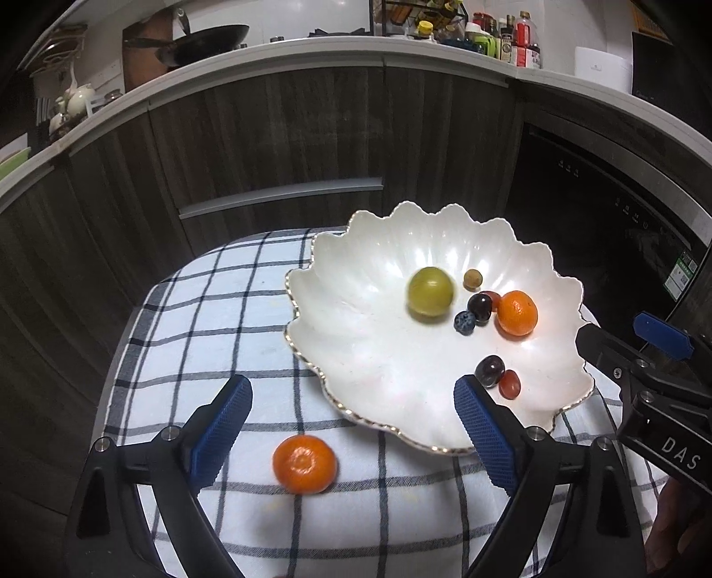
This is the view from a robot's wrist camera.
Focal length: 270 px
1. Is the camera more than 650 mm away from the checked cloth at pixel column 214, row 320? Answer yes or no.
No.
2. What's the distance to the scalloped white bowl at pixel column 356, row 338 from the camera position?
252 mm.
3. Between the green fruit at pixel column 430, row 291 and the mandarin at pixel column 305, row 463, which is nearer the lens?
The mandarin.
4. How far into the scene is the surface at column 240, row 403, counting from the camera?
95 mm.
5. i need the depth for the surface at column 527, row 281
261 mm.
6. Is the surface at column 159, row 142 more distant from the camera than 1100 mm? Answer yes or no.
No.
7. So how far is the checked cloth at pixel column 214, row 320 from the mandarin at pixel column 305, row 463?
193 mm.
